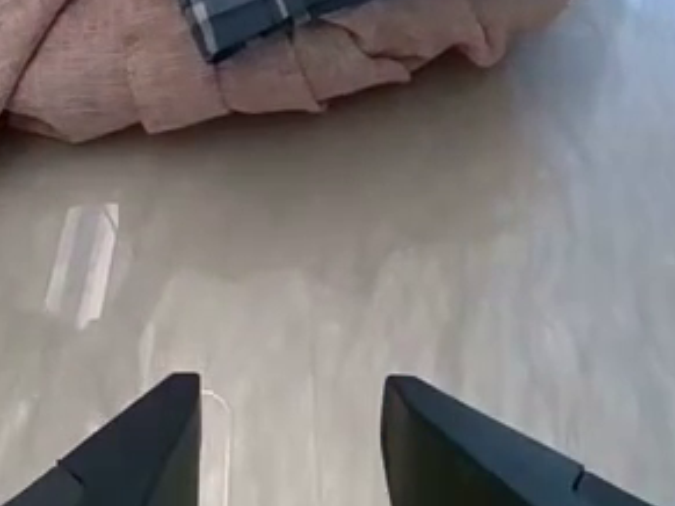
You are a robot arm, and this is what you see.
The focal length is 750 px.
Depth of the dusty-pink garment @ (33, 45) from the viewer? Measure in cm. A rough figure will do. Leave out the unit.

28

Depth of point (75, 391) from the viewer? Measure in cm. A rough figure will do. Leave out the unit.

22

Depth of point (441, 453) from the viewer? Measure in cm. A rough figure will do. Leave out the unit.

8

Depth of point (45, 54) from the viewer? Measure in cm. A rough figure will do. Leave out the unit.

28

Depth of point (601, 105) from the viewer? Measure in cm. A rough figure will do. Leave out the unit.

32

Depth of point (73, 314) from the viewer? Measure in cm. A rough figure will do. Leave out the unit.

24

